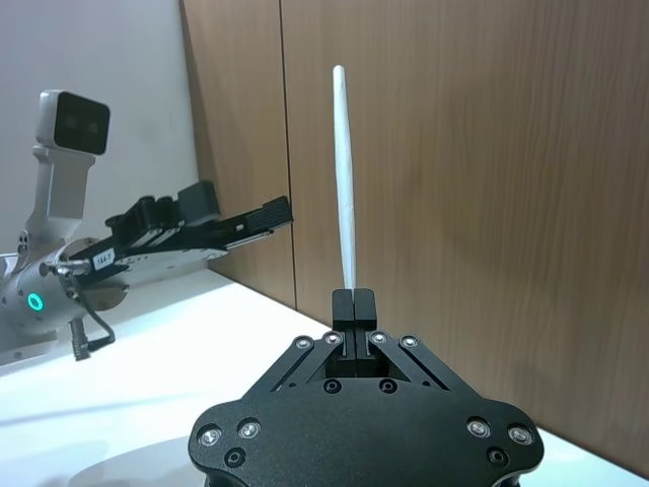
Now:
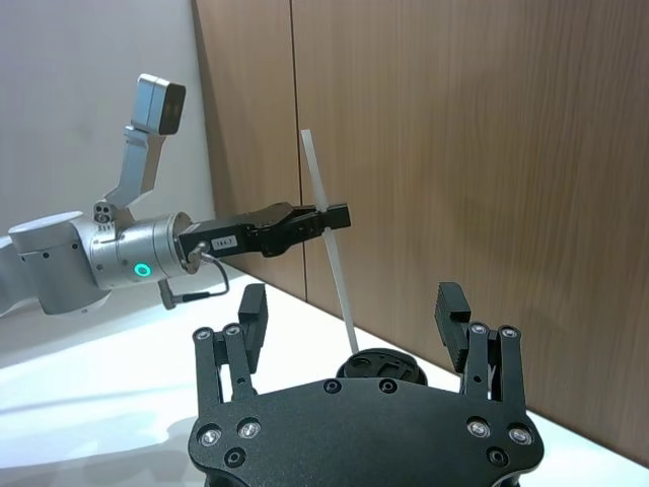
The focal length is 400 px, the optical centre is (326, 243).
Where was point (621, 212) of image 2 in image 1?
[607, 222]
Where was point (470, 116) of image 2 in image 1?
[459, 124]
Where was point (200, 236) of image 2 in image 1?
moved
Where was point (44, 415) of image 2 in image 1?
[24, 428]
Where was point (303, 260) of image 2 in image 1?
[293, 268]
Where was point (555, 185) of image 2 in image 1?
[543, 194]
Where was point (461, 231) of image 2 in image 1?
[451, 239]
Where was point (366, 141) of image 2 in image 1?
[356, 147]
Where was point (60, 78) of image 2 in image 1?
[42, 79]
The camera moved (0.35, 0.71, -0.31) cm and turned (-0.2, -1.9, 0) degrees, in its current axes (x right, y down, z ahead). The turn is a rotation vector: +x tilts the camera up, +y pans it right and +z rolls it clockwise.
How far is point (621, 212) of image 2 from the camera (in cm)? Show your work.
Same point in image 1: (607, 222)
Lens distortion: small
Corrected for the turn = (607, 222) rotated by (0.2, 1.9, 0) degrees = (627, 220)
Shift in y = 220 - 212 = 8 px, too small to triangulate
Depth by eye ~ 35.9 cm
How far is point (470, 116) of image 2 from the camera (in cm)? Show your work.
Same point in image 1: (459, 124)
Lens distortion: small
Corrected for the turn = (459, 124) rotated by (0.2, 1.9, 0) degrees = (474, 121)
Shift in y = 121 - 116 = 5 px, too small to triangulate
Depth by eye ~ 44.2 cm
